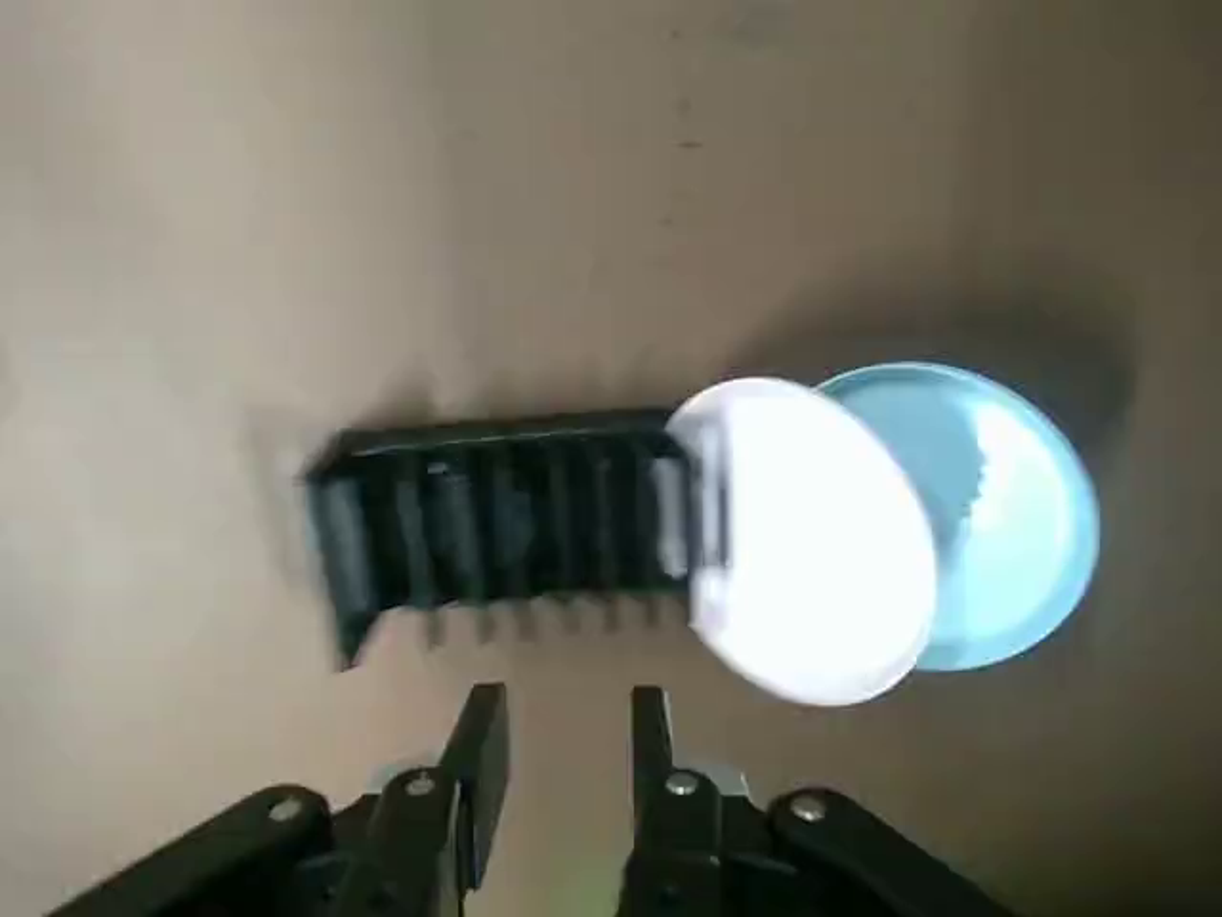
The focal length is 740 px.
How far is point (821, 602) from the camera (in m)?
0.424
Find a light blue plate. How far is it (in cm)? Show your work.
Pixel: (1003, 486)
Opposite edges: (929, 364), (1029, 646)
Size in pixels = sqrt((1029 - 929)**2 + (646 - 364)**2) = 299 px
Real size ~ 18.3 cm
Distance from the camera = focal length * real size / size in pixels = 740 * 18.3 / 299 = 45.3 cm
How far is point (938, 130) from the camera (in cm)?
42.7
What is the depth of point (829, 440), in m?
0.395
